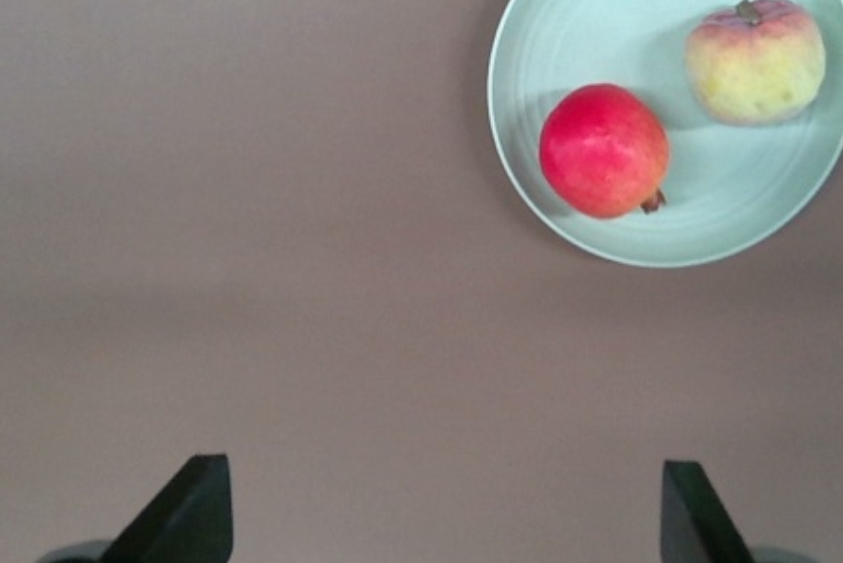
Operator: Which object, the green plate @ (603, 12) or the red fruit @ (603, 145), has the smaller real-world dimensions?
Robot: The red fruit.
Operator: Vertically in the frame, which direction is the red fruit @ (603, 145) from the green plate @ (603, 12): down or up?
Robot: Down.
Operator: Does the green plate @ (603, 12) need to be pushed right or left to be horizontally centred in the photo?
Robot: Left.
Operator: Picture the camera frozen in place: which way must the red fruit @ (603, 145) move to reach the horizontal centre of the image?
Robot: Left.
